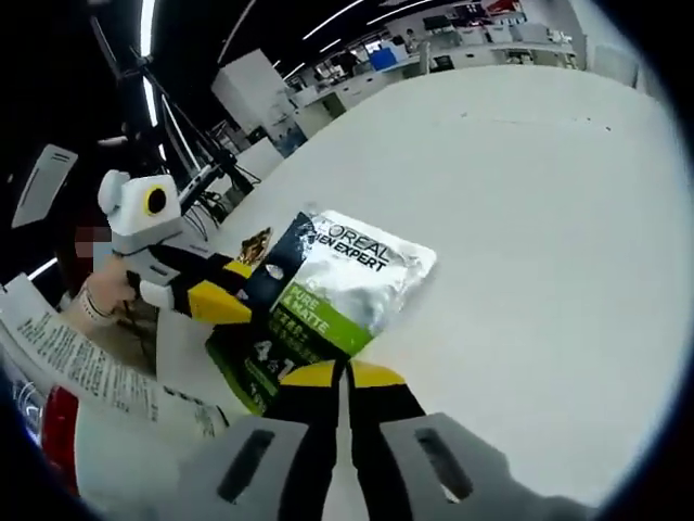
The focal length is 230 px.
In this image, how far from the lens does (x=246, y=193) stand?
68.6 centimetres

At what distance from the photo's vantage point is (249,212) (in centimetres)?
42.1

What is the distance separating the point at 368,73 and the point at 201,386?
9.785ft

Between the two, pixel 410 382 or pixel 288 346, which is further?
pixel 288 346

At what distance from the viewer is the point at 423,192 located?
0.186m

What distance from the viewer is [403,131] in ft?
0.979

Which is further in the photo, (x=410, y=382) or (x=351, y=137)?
(x=351, y=137)

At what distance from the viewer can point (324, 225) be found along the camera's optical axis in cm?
16.4

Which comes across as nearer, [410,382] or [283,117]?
[410,382]

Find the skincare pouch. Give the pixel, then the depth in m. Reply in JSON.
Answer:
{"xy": [325, 284], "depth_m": 0.145}

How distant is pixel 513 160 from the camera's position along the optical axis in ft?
0.494

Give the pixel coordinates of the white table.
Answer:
(542, 195)

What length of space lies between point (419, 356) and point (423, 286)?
0.141 ft

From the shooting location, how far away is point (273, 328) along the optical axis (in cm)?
14.6

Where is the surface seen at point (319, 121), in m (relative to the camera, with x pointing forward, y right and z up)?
(3.060, -0.393, 2.161)

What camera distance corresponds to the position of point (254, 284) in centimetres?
15.9

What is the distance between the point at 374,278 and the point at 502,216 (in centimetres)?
9.9

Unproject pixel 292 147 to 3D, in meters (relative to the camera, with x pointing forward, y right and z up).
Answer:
(3.410, -0.873, 1.890)

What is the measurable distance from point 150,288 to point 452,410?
20.5cm
